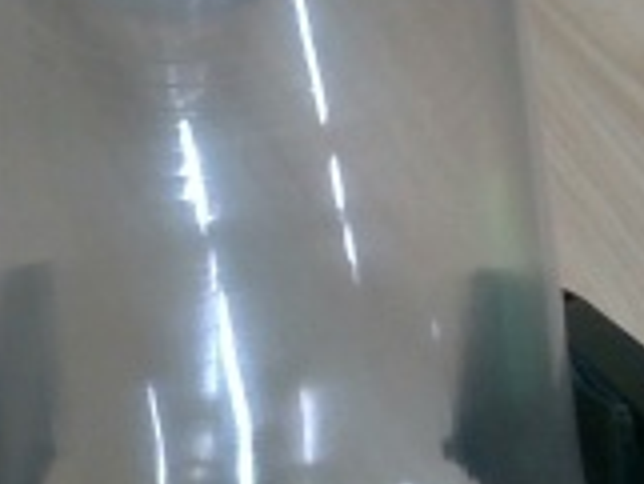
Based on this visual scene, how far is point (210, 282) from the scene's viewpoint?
0.071 m

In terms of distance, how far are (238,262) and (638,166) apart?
20.8 centimetres

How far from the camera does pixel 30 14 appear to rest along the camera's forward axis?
0.245 ft

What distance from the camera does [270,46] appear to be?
7.4 centimetres

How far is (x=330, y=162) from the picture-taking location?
0.074m

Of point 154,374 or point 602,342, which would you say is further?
point 602,342

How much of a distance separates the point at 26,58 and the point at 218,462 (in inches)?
1.53

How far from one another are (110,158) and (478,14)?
0.117 ft

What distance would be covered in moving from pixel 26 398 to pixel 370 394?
29mm

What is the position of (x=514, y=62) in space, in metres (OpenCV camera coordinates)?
(0.017, -0.017, 0.086)

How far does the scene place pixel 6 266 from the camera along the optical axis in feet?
0.243

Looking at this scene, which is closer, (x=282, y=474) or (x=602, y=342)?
(x=282, y=474)

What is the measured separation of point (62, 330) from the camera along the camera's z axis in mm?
71

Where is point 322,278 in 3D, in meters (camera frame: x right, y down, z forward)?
(0.000, 0.003, 0.072)

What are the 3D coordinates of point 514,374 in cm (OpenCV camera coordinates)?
(1.6, 1.1, 7.7)

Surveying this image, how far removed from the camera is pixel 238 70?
0.239 ft

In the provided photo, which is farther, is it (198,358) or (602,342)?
(602,342)

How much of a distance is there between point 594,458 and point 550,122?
18.2 cm

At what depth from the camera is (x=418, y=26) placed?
7.9cm

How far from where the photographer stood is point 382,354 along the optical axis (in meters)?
0.073
